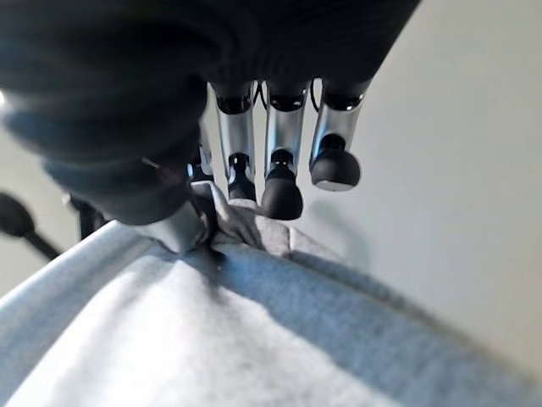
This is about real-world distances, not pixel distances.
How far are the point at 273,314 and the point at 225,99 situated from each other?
9.9 centimetres

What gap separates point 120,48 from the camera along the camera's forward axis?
1.79 inches

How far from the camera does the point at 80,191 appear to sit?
2.64 inches

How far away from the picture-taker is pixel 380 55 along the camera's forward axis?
7.3 centimetres

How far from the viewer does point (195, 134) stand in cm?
6.8

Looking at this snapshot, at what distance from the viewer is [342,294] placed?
0.084 meters

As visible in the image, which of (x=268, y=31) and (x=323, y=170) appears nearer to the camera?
(x=268, y=31)

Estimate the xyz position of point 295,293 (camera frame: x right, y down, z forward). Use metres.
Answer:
(0.012, 0.025, 0.086)

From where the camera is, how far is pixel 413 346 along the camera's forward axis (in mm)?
72

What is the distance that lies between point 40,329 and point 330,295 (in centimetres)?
9.5

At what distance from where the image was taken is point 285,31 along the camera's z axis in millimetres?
61

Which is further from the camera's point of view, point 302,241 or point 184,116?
point 302,241

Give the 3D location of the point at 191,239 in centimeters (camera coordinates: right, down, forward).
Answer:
(-2.5, 0.9, 10.1)

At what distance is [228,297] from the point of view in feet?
0.299

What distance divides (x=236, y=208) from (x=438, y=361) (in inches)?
3.36

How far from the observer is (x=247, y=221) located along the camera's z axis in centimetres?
11.1

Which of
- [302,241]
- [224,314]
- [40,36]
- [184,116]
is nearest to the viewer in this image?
[40,36]

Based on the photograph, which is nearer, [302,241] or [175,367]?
[175,367]

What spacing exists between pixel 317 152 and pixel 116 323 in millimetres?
107

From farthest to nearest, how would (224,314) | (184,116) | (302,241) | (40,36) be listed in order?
(302,241)
(224,314)
(184,116)
(40,36)

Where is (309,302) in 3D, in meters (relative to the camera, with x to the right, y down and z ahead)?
(0.016, 0.027, 0.084)

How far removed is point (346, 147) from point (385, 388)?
97 millimetres

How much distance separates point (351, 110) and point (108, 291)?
0.121 meters
